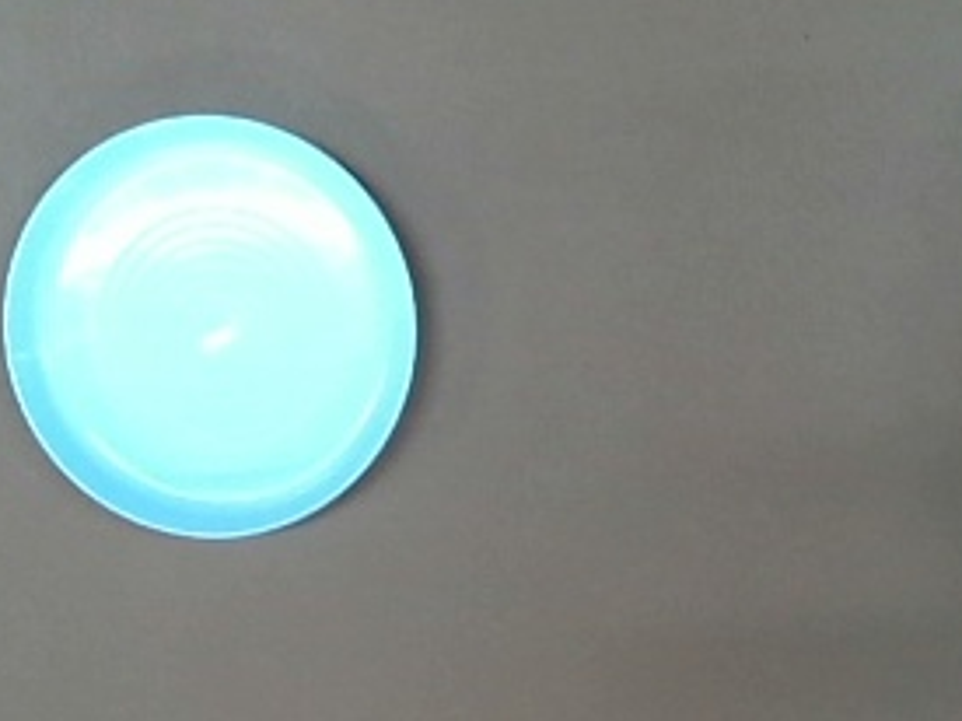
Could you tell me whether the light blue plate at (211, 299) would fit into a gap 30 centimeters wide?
yes
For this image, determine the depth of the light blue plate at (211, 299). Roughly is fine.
Maybe 61 centimeters.
